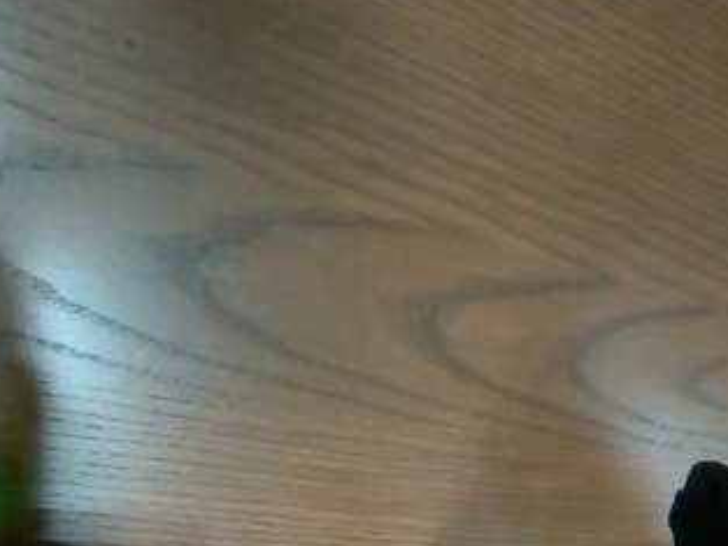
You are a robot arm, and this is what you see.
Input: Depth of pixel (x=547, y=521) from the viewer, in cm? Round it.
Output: roughly 46 centimeters
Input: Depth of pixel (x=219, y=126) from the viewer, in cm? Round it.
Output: roughly 25 centimeters
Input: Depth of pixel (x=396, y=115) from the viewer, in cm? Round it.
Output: roughly 28 centimeters
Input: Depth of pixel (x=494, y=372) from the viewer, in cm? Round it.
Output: roughly 37 centimeters
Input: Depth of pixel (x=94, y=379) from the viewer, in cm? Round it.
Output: roughly 28 centimeters
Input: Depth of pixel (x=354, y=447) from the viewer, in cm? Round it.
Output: roughly 36 centimeters
